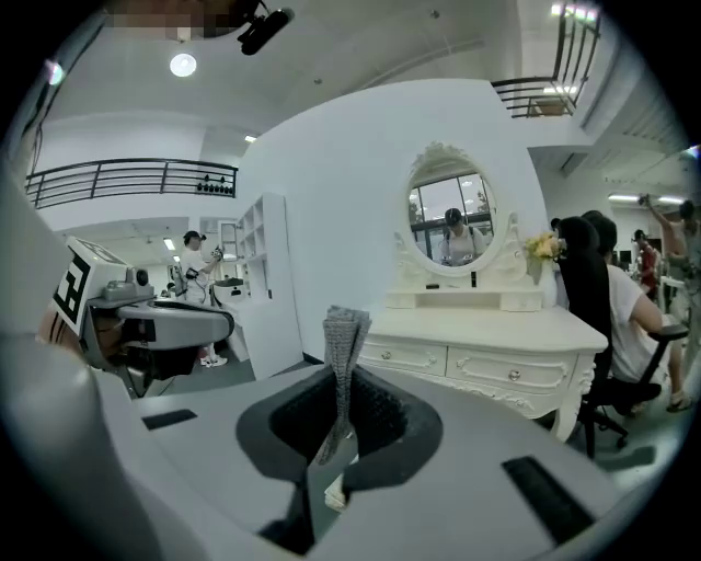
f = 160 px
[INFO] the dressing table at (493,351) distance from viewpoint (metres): 0.35
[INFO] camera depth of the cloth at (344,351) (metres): 0.10
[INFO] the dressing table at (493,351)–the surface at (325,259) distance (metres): 1.20
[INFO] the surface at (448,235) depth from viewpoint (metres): 0.77
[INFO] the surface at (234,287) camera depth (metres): 2.30
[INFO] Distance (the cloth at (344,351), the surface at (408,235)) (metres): 0.88
